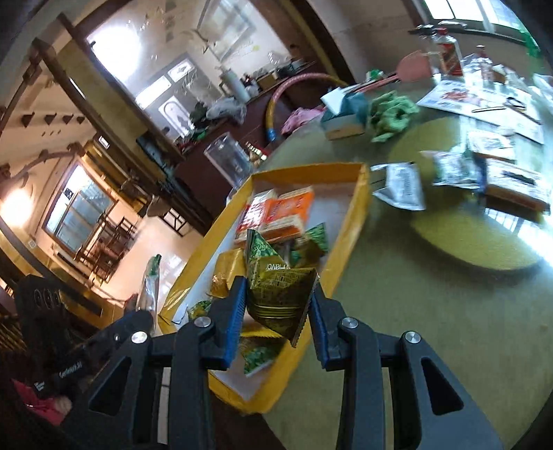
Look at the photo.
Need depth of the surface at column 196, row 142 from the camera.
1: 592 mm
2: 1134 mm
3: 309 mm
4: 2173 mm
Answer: 2
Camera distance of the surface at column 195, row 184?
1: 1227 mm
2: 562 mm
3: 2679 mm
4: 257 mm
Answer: 1
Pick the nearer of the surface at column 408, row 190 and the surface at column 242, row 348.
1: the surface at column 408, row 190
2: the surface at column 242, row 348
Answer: 2
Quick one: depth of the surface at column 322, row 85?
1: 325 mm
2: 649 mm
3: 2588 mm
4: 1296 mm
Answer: 4
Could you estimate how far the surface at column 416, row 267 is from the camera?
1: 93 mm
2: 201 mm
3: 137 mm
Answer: 2
